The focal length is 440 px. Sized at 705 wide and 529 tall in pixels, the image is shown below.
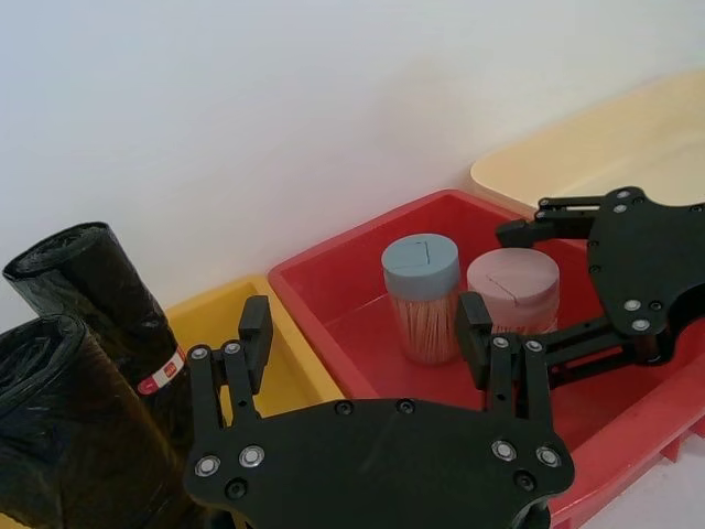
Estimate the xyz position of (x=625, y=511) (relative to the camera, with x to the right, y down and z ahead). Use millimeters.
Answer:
(133, 119, 209)

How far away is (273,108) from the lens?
1.020 feet

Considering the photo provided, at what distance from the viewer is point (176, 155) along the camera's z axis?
28.7 centimetres

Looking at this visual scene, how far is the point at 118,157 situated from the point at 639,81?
534 mm

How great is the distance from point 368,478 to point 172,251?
253 millimetres

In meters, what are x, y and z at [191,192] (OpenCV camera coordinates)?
(-0.111, -0.051, 0.299)

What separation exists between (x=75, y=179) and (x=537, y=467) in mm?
285

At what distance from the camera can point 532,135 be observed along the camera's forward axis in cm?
43.3

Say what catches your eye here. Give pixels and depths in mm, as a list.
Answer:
- small red label (161, 374): 232 mm

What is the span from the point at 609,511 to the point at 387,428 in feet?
0.580

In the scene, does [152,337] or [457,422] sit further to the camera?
[152,337]

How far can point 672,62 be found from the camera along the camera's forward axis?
1.626 ft

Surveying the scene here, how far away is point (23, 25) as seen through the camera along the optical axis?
22.8 cm

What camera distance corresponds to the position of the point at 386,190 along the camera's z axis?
1.238 ft

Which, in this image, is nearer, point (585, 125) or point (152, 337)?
point (152, 337)

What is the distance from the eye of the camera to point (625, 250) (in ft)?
0.565

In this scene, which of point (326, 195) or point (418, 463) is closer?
point (418, 463)

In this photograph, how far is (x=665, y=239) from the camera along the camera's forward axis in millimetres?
167
